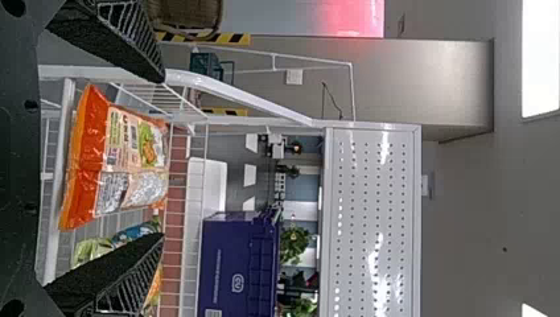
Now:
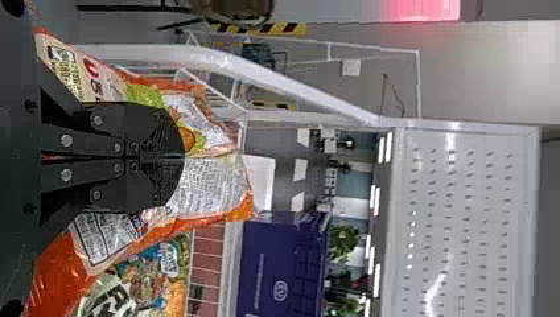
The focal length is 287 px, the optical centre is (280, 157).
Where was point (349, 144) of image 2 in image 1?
[296, 149]
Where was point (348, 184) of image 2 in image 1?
[296, 188]
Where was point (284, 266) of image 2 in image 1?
[240, 260]
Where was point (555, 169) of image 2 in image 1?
[462, 163]
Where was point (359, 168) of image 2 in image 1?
[307, 171]
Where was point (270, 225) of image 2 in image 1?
[225, 223]
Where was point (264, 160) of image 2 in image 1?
[217, 164]
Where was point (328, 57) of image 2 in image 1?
[273, 67]
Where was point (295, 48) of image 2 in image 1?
[242, 58]
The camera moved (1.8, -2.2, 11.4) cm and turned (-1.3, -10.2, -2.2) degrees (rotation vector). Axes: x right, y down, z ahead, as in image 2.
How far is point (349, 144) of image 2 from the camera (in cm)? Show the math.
Same point in image 1: (296, 149)
Lens distortion: small
With the camera's turn undone = (296, 149) rotated by (1.3, 10.2, 2.2) degrees = (349, 144)
Disparity in x = 349 - 349 = 0 px, too small to triangulate
Estimated depth ≈ 1025.1 cm
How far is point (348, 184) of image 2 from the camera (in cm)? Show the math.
Same point in image 1: (296, 188)
Lens distortion: small
With the camera's turn undone = (296, 188) rotated by (1.3, 10.2, 2.2) degrees = (347, 184)
Disparity in x = 347 - 348 = -1 px, too small to triangulate
Estimated depth ≈ 1087.2 cm
